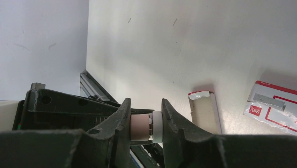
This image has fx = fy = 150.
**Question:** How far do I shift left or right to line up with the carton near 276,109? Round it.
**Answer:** Best guess: 12cm to the right.

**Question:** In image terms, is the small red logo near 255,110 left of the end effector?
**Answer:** No

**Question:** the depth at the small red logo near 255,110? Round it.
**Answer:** 16cm, roughly.

